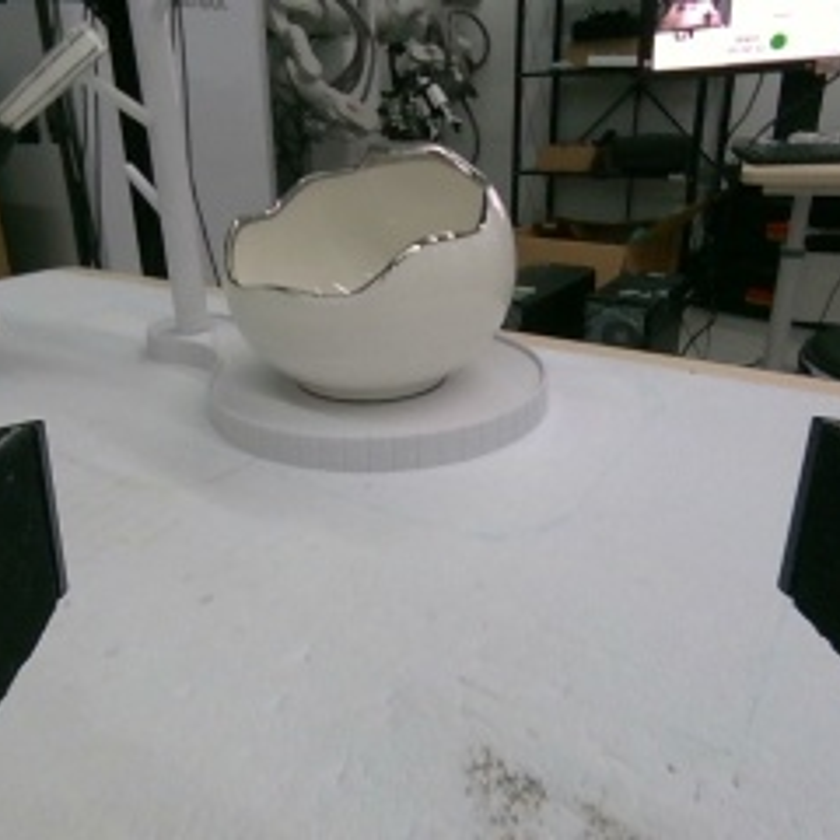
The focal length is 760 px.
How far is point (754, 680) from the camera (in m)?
0.192
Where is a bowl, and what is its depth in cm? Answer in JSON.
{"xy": [369, 285], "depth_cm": 29.6}
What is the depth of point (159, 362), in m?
0.461
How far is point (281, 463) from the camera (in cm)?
32.3
